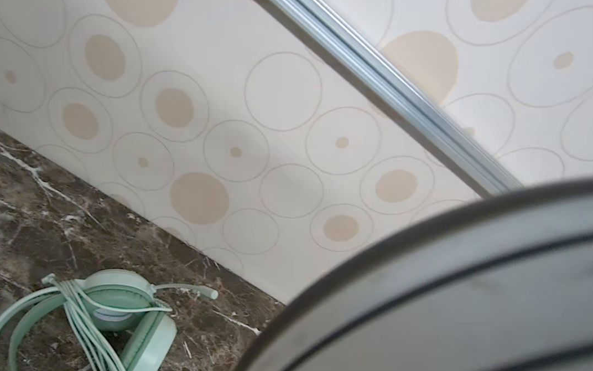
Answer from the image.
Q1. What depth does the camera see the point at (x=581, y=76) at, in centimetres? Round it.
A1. Roughly 53 cm from the viewpoint.

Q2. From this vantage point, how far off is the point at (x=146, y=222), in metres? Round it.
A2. Roughly 0.63 m.

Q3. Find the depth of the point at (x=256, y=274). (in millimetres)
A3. Maybe 731 mm.

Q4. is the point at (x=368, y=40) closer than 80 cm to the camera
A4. yes

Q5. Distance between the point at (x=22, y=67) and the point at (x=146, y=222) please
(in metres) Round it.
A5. It's about 0.29 m.

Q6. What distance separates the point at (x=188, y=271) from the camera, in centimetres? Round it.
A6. Its depth is about 64 cm.

